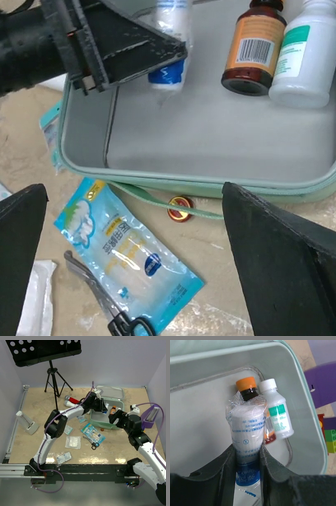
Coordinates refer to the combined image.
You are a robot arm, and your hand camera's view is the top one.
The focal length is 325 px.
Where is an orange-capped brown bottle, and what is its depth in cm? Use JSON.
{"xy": [253, 35], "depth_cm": 27.7}
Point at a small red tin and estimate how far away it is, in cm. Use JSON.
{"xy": [178, 215], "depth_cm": 32.3}
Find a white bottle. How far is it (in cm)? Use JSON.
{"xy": [305, 43], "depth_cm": 25.2}
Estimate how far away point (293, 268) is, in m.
0.082
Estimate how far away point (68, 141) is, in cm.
33.1
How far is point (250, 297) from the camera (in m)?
0.113
